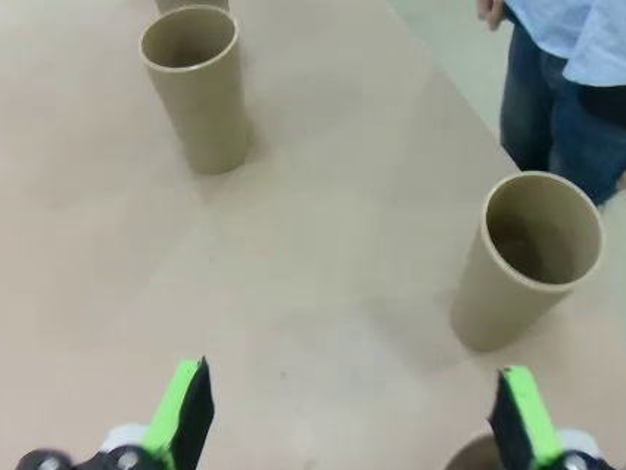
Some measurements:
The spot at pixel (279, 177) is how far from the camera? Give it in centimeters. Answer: 53.9 cm
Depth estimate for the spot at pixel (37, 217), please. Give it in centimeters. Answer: 52.5 cm
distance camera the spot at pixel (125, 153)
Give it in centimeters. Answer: 56.1 cm
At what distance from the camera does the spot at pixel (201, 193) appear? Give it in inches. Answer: 20.9 in
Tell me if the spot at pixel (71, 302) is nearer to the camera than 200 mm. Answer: No
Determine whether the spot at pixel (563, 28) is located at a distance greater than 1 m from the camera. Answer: No
